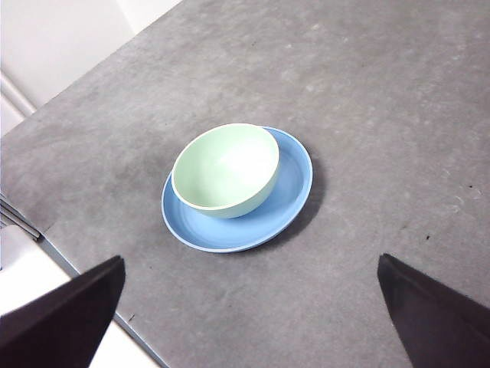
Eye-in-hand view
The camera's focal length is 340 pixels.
the blue plate at (295, 179) lateral offset from jaws: Right: 6 centimetres
the blue plate at (295, 179) depth along approach from fingertips: 31 centimetres
the green bowl at (225, 168) left/right from fingers: Left: 4 centimetres
depth reading for the green bowl at (225, 168): 47 centimetres
